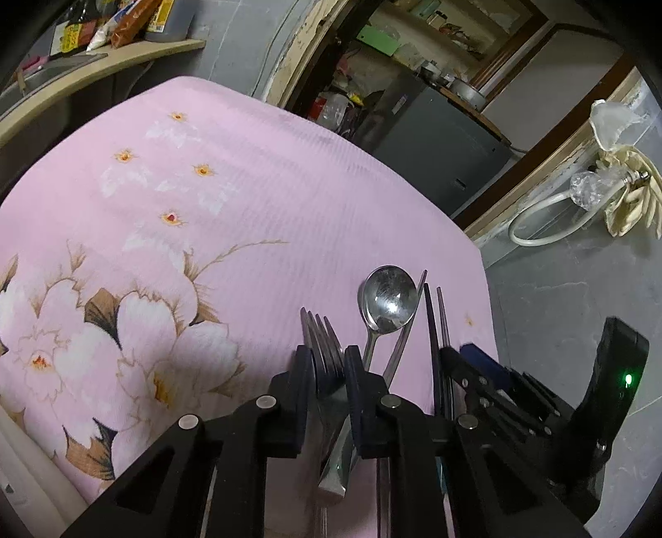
distance camera the spot at pixel column 420, row 266
I need it in cm.
22.1 cm

The spot at pixel column 279, row 325 vs the spot at pixel column 476, row 481, which is nearer the lens?
the spot at pixel column 476, row 481

Estimate the camera's range to the spot at pixel column 422, row 399. I need it in cm.
15.6 cm

Which has more distance from the camera: the spot at pixel column 130, row 420 or the spot at pixel column 356, row 271?
the spot at pixel column 356, row 271

How far is the spot at pixel column 476, row 481 located from the spot at pixel column 420, row 266 in cm?
19.8 cm

